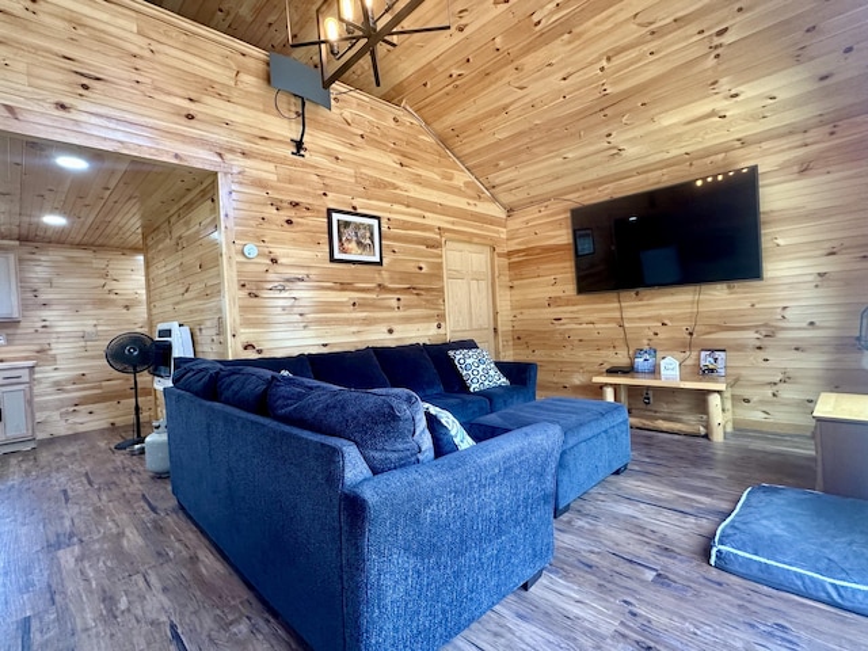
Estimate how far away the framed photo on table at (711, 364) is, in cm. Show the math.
Edges: (713, 349), (713, 375)
Real span ≈ 23.2 cm
Span in pixels = 375 − 349 = 26 px
Focal length ≈ 420 px
Depth = focal length × real span ÷ span in pixels = 420 × 23.2 ÷ 26 = 374.8 cm
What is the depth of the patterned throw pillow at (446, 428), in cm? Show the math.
Edges: (425, 402), (440, 455)
Real span ≈ 18.9 cm
Span in pixels = √((440 − 425)² + (455 − 402)²) = 55 px
Depth = focal length × real span ÷ span in pixels = 420 × 18.9 ÷ 55 = 144.3 cm
